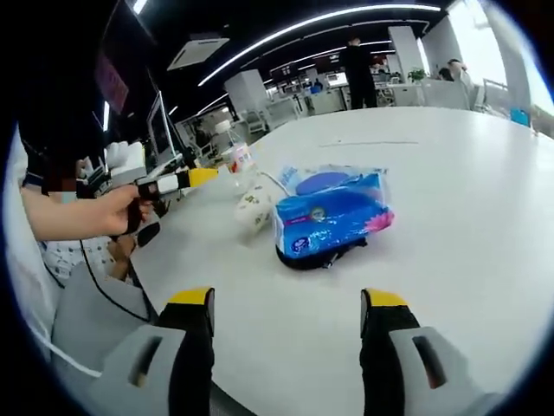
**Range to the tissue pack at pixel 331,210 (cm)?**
21.1

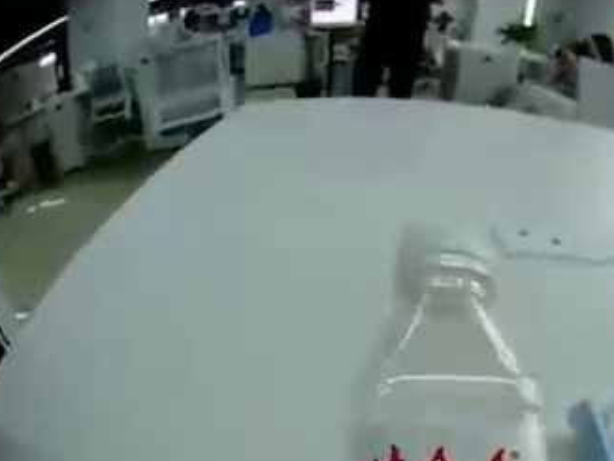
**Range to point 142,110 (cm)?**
285.6

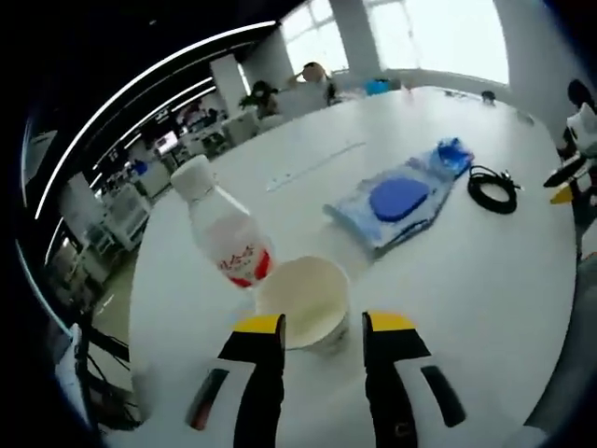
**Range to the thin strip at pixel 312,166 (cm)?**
44.8

